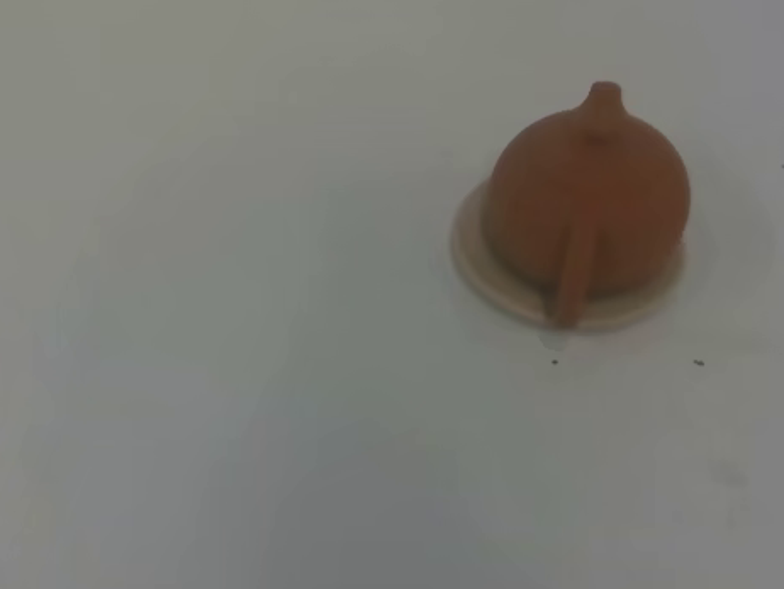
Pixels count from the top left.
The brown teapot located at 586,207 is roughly 8.7 cm across.
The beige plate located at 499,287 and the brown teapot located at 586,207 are 4.9 cm apart.
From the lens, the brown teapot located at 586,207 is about 43.8 cm away.
